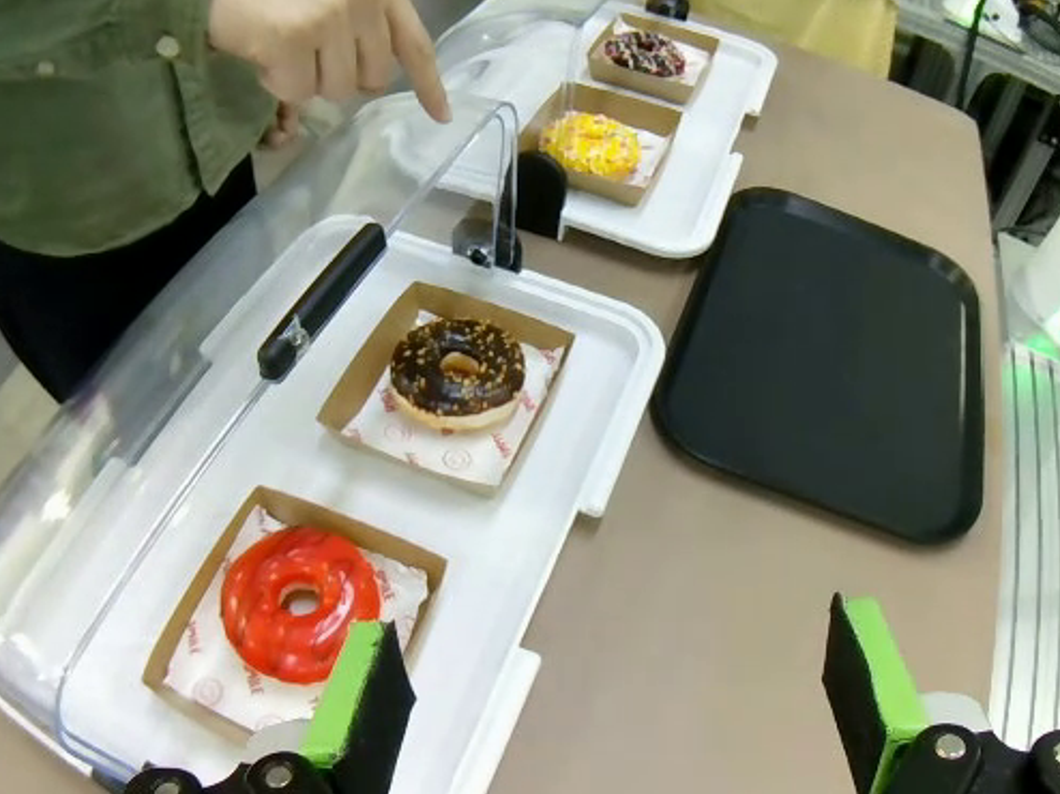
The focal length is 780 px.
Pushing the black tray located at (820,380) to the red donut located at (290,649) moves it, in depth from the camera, closer
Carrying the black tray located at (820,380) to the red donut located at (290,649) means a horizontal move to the left in the frame.
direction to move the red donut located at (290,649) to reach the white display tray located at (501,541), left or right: right
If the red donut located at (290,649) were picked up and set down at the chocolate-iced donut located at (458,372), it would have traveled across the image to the right.
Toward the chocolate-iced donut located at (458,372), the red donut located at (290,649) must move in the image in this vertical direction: up.
